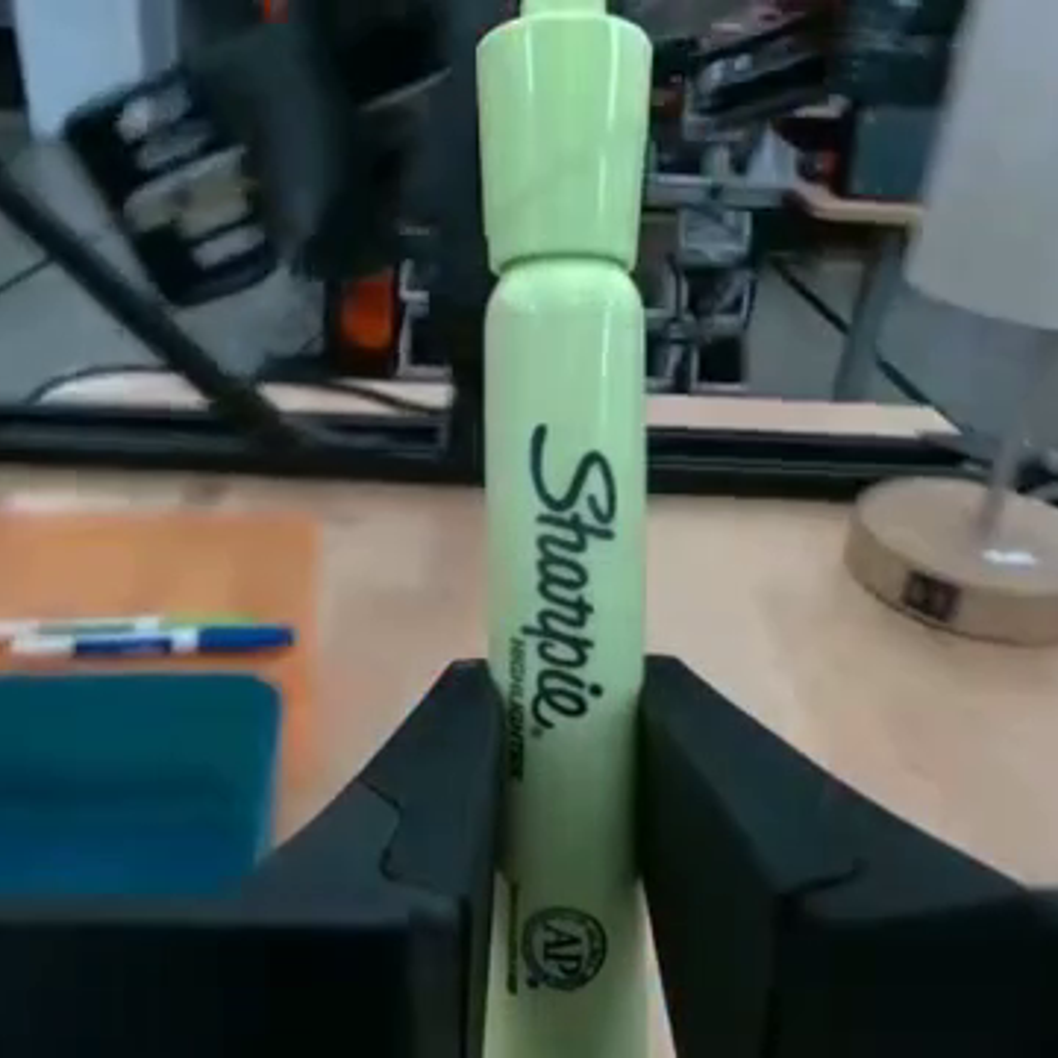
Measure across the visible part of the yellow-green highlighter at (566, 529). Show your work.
Actual size ~ 1.4 cm
Endpoints: (489, 529), (645, 529)
Size in pixels = 645 - 489 = 156 px
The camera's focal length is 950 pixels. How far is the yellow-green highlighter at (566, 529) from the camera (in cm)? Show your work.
Distance = focal length * actual size / size in pixels = 950 * 1.4 / 156 = 8.5 cm
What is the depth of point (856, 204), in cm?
203.1
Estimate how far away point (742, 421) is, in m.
0.734
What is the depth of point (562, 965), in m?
0.088
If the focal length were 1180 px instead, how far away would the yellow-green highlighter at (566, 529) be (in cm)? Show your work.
Distance = focal length * actual size / size in pixels = 1180 * 1.4 / 156 = 10.6 cm
